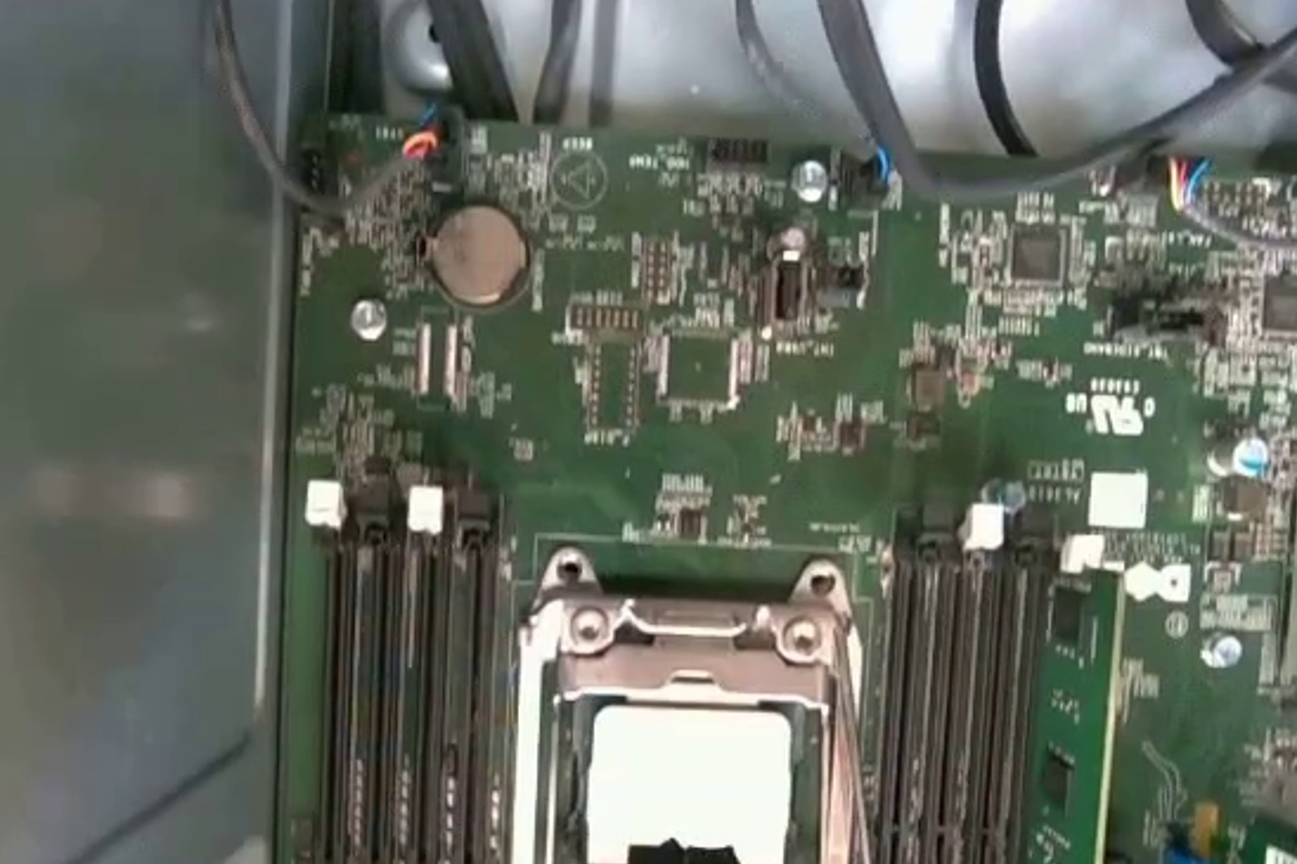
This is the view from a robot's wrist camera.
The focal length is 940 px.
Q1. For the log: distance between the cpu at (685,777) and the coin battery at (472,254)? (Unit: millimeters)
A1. around 122 millimeters

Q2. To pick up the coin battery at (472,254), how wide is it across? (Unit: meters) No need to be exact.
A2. around 0.02 meters

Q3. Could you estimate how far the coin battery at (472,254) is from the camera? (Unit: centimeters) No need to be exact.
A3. around 20 centimeters

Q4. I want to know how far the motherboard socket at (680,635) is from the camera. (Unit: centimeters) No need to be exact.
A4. around 20 centimeters

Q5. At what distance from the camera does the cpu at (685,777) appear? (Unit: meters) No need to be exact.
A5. around 0.20 meters

